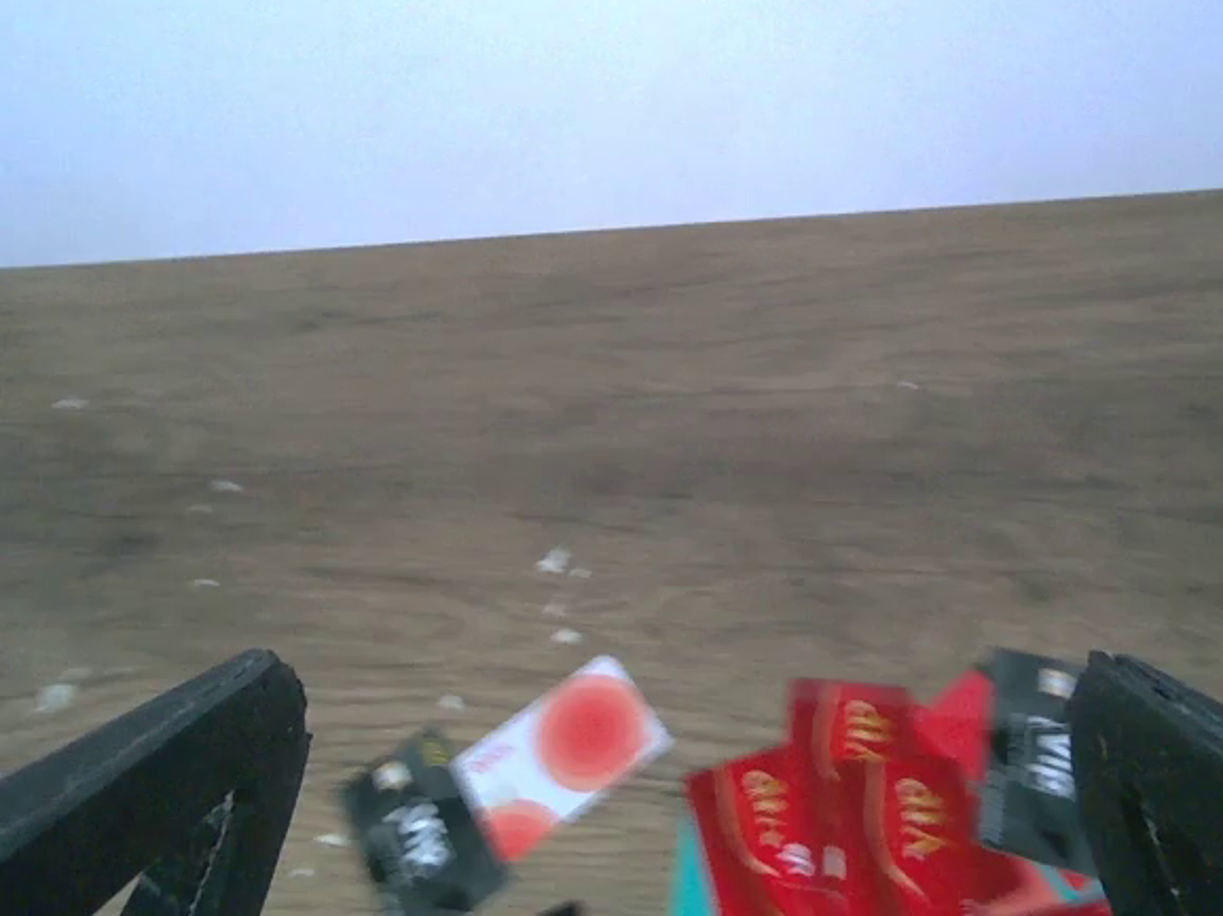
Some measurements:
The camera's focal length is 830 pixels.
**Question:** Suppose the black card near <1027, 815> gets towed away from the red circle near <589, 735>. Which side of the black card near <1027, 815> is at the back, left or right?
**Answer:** left

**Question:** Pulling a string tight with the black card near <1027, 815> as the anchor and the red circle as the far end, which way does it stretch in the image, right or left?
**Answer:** left

